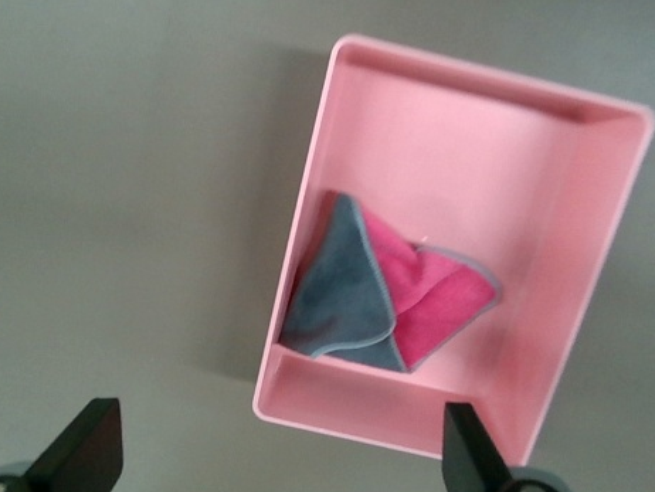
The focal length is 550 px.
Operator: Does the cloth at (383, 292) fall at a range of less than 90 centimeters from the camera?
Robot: yep
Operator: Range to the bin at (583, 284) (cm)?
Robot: about 43.8 centimeters
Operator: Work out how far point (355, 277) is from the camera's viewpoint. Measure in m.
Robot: about 0.526 meters
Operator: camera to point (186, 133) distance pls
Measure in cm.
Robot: about 50.7 centimeters
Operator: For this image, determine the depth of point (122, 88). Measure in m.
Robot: about 0.496 meters
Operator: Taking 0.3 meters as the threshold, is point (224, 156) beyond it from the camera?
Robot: yep
